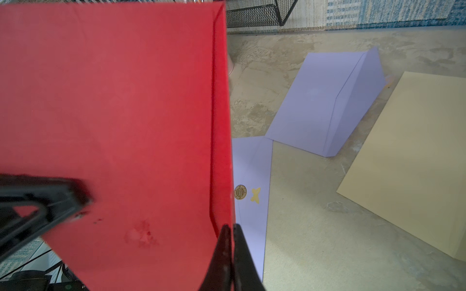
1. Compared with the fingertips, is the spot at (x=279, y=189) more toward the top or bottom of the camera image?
top
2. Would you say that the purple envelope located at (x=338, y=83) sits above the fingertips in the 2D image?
yes
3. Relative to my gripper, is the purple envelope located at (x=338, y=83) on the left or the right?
right
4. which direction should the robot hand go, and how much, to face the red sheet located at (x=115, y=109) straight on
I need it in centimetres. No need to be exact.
6 cm left, 7 cm up
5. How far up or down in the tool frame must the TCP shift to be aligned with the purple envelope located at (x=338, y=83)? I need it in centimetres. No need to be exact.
5 cm up
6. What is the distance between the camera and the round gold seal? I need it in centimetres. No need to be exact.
30 cm
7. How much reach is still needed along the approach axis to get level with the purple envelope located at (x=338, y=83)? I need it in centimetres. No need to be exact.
27 cm
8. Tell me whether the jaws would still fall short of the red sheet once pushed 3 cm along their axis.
no
